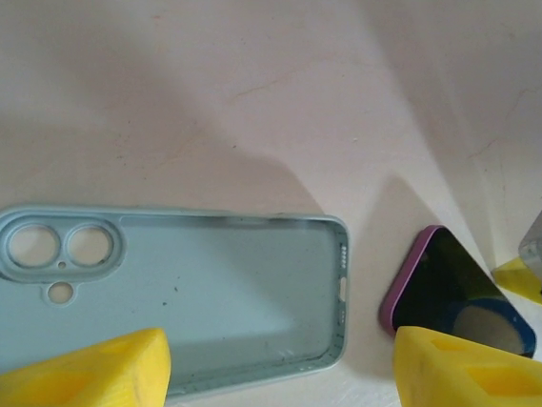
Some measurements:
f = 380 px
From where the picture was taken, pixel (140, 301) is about 14.6 centimetres away.
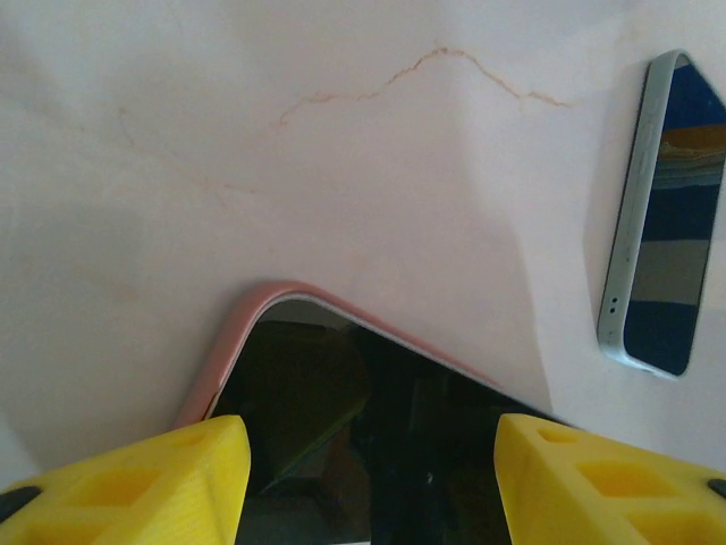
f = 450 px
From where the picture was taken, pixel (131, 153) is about 9.3 centimetres away.
